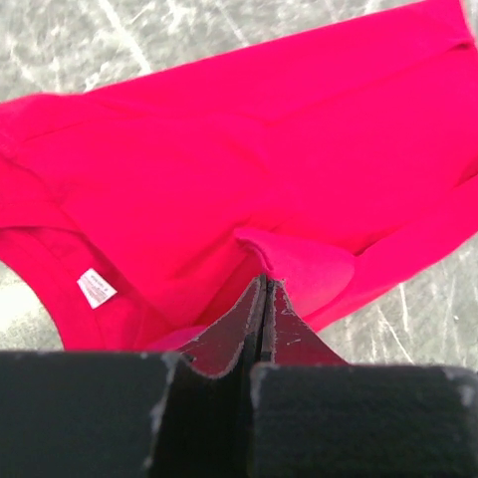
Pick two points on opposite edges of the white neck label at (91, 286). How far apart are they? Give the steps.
True size ≈ 2.6 cm
Opposite edges: (81, 276), (106, 301)
Size in pixels = √((106 − 81)² + (301 − 276)²) = 35 px
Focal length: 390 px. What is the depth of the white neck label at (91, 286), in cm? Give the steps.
Depth = focal length × true size / size in pixels = 390 × 2.6 / 35 = 29.0 cm
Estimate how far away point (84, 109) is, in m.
0.307
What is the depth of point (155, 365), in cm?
3.3
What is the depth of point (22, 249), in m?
0.284
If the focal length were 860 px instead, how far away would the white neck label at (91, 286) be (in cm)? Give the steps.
Depth = focal length × true size / size in pixels = 860 × 2.6 / 35 = 63.9 cm
